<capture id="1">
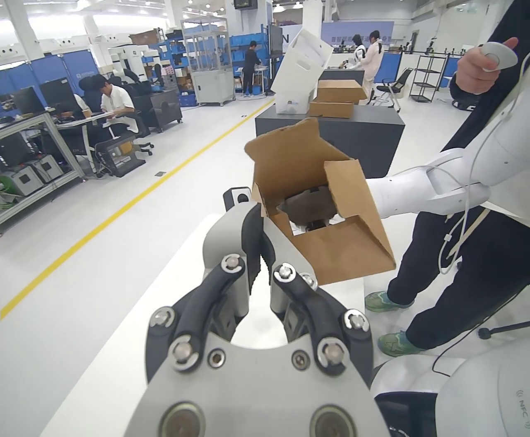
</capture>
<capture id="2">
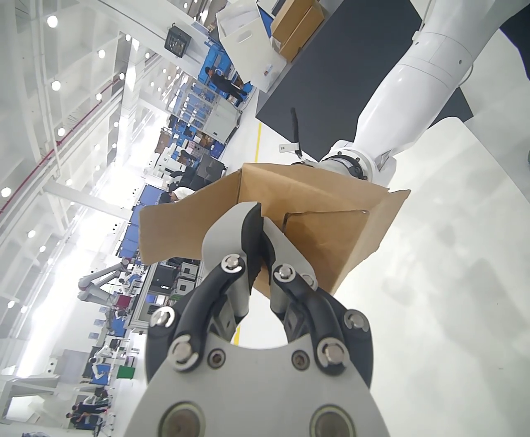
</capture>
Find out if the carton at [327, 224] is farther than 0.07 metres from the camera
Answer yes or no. yes
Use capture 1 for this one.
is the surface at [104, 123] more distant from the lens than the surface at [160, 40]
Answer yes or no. no
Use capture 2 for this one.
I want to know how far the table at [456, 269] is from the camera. In camera coordinates, the table at [456, 269] has a depth of 0.34 metres.
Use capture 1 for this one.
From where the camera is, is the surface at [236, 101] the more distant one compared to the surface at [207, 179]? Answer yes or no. yes
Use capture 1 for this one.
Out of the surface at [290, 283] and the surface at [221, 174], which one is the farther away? Out of the surface at [290, 283] and the surface at [221, 174], the one further from the camera is the surface at [221, 174].
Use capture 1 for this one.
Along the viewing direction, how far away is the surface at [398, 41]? The camera sees the surface at [398, 41] at a depth of 5.35 metres.
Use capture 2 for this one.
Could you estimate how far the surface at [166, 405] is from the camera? The estimated depth of the surface at [166, 405] from the camera is 0.05 metres.
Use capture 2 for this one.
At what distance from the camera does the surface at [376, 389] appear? The surface at [376, 389] is at a depth of 0.37 metres.
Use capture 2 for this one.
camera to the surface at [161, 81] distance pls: The distance from the camera to the surface at [161, 81] comes out to 6.74 metres.
